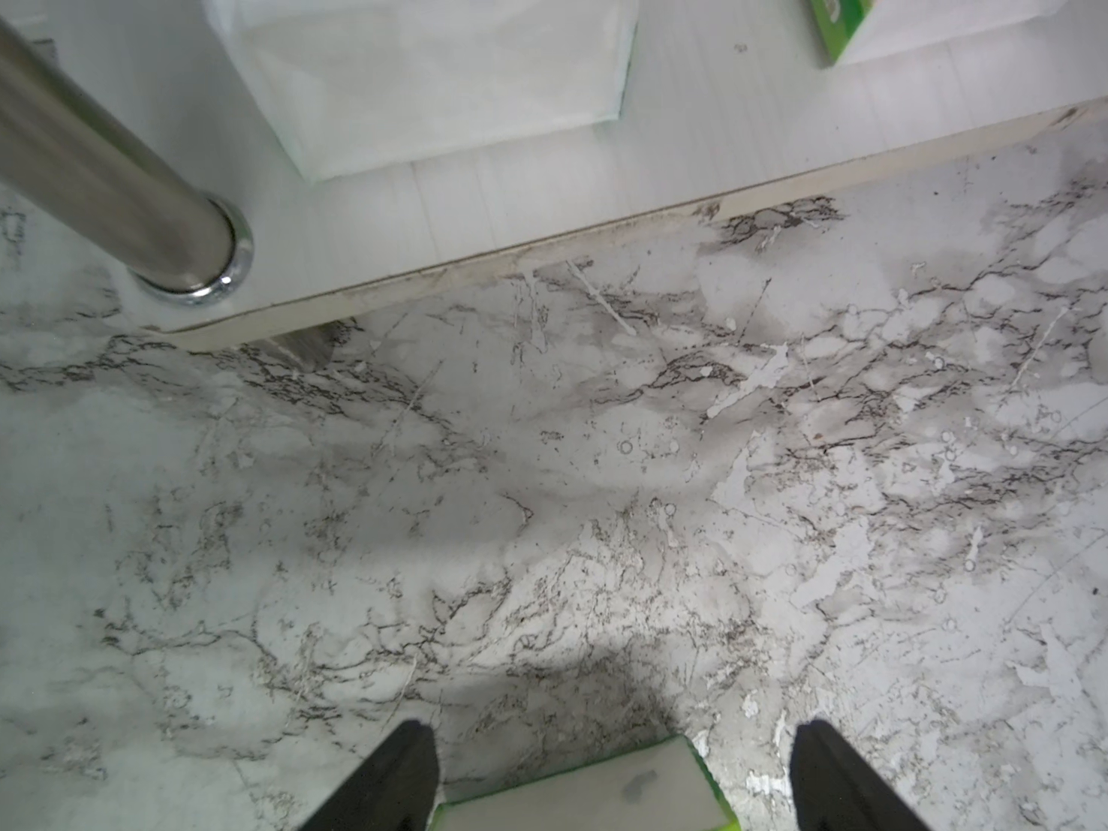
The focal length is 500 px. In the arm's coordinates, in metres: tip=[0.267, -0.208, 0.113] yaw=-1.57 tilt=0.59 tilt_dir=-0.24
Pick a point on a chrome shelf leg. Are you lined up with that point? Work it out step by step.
Chrome shelf leg: at (64, 149)
Where the gripper would land: (562, 625)
Error right in the picture: about -0.096 m
Error up in the picture: about 0.101 m
Picture right, in the arm's axes = (cos(yaw), sin(yaw)) = (cos(-1.57), sin(-1.57)) = (0.001, -1.000)
Picture up, in the arm's axes = (-sin(yaw), cos(yaw)) = (1.000, 0.001)
Move = error right * picture right + error up * picture up = -0.096 * (0.001, -1.000) + 0.101 * (1.000, 0.001) = (0.101, 0.096) m
New position = tip + move = (0.267, -0.208) + (0.101, 0.096) = (0.368, -0.112) m
Length of the move = sqrt(0.101^2 + 0.096^2) = 0.139 m
Lined up (within 0.02 m)? 0.139 >= 0.02, so no
